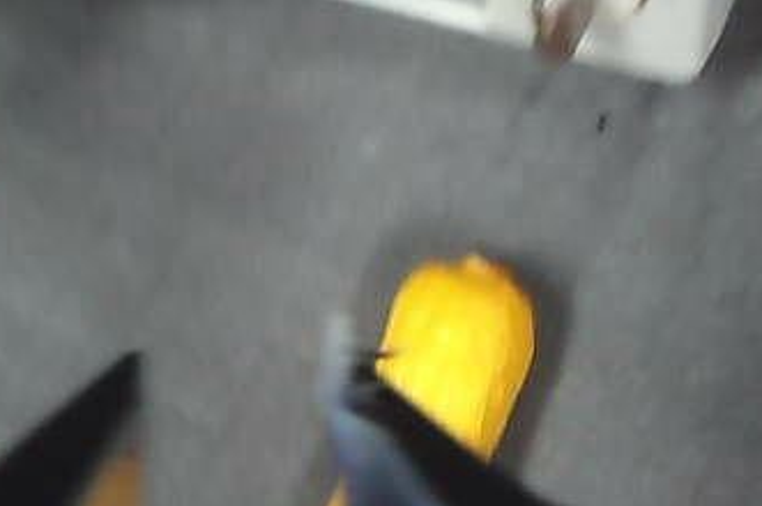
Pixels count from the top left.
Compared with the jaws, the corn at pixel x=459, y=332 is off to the right.
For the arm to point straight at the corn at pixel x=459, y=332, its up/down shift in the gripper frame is 8 cm down.
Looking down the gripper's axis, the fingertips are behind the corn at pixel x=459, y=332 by 15 cm.
